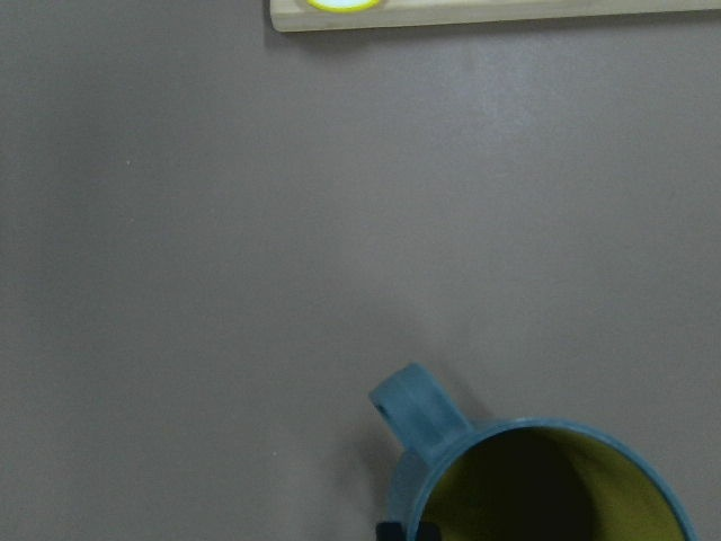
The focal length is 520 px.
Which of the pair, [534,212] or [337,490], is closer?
[337,490]

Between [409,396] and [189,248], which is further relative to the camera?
[189,248]

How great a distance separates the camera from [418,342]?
0.267 m

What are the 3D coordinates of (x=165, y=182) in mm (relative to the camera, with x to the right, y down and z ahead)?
(-107, -47, 282)

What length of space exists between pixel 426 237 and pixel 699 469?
17.7 cm

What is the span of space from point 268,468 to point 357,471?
0.144 ft

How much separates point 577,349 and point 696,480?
0.084 metres

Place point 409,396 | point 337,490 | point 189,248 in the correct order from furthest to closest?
point 189,248, point 337,490, point 409,396

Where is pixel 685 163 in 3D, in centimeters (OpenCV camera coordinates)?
(17.5, -5.7, 28.2)

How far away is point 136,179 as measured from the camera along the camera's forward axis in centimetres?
28.2

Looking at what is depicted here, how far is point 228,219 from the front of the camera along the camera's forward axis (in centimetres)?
27.9

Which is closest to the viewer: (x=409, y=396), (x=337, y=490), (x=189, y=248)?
(x=409, y=396)

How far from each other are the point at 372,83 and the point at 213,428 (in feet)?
0.663

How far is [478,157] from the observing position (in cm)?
28.3

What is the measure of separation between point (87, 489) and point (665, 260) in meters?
0.316

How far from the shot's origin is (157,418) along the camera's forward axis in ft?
0.860

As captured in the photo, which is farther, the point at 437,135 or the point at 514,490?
the point at 437,135

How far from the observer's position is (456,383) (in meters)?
0.263

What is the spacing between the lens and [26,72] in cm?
29.3

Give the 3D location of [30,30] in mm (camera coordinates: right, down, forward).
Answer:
(-190, -137, 298)

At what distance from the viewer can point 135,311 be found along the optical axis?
271 mm

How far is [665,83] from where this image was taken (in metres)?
0.289

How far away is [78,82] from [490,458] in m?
0.298
